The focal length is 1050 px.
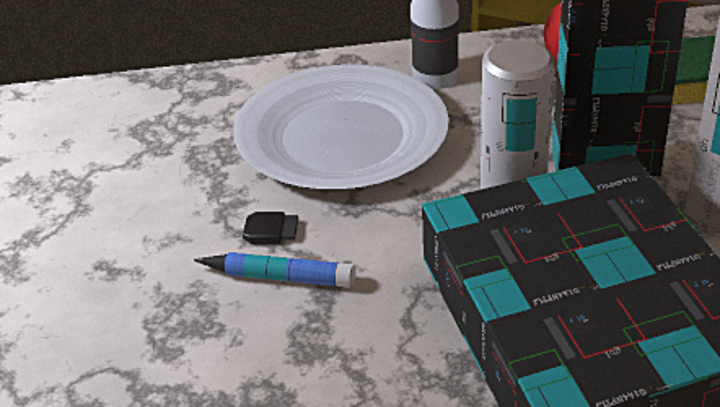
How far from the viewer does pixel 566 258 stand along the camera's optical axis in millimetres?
700

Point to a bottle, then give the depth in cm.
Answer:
(435,28), 92.6 cm

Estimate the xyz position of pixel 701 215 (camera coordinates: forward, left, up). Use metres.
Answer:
(0.799, -0.267, -0.010)

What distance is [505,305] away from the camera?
0.670 meters

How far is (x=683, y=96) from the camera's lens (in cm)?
92.0

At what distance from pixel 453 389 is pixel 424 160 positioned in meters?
0.229

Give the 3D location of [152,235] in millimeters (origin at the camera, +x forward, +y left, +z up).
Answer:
(834, 158, -24)

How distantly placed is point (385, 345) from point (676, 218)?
0.734ft

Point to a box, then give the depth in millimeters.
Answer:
[618,62], 779 millimeters

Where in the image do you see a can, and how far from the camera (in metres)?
(515, 111), 0.755 metres

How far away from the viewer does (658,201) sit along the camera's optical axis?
73.9 cm

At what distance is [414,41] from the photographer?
37.31 inches

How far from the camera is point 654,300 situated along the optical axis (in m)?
0.663

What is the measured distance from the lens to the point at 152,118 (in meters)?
0.956

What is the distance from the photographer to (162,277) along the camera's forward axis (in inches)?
31.34
